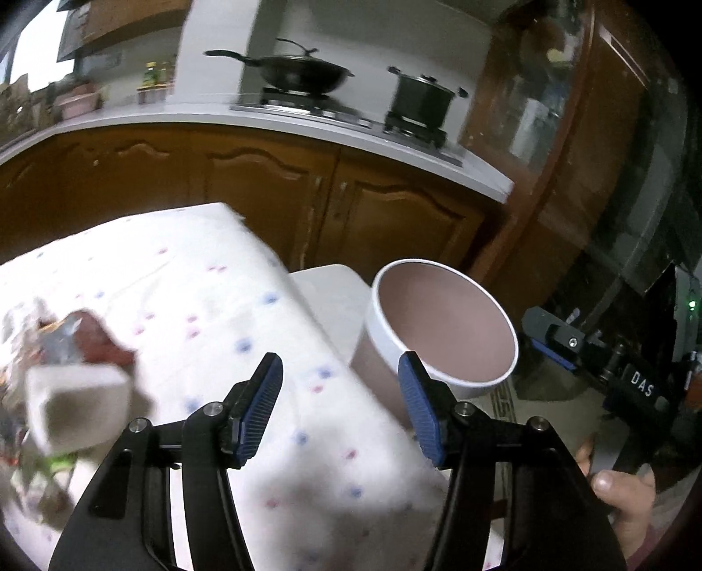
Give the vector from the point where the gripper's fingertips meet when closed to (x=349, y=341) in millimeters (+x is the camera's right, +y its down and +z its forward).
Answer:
(24, 69, 399)

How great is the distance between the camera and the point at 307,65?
639 millimetres

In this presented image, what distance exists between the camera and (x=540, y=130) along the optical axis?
54.1cm

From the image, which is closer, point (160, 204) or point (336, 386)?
point (336, 386)

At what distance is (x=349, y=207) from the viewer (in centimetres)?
73.7

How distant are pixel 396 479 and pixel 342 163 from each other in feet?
2.243

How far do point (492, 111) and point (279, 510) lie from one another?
1.277 metres

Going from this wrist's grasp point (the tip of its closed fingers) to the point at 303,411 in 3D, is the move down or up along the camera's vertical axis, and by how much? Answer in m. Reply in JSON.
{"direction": "down", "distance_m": 0.062}

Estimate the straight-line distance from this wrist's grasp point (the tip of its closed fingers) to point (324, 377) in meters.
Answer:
0.105

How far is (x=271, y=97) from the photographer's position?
0.730 metres

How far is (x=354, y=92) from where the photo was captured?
948 millimetres

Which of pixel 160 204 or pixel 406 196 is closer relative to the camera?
pixel 406 196

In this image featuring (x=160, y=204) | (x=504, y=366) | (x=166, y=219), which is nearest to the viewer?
(x=504, y=366)

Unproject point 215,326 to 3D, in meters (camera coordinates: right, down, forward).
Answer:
(-0.116, 0.035, 0.237)

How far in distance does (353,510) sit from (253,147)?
2.556ft

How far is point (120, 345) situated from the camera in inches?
6.80

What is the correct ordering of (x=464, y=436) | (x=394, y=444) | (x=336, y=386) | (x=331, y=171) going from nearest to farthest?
1. (x=464, y=436)
2. (x=394, y=444)
3. (x=336, y=386)
4. (x=331, y=171)

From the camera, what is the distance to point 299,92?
2.459ft

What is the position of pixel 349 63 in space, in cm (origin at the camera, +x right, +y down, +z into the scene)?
(5.1, -96.4, 85.7)

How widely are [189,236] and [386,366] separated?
0.969ft

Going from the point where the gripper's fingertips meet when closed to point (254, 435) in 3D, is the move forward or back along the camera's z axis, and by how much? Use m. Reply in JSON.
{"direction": "back", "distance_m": 0.053}

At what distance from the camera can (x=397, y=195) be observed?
0.697 metres

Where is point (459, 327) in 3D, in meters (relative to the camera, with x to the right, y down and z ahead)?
(0.190, 0.059, 0.390)

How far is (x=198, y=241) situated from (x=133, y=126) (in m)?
0.766

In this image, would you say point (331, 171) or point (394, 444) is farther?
point (331, 171)

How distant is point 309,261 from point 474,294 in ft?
1.928

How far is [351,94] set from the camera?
3.128 feet
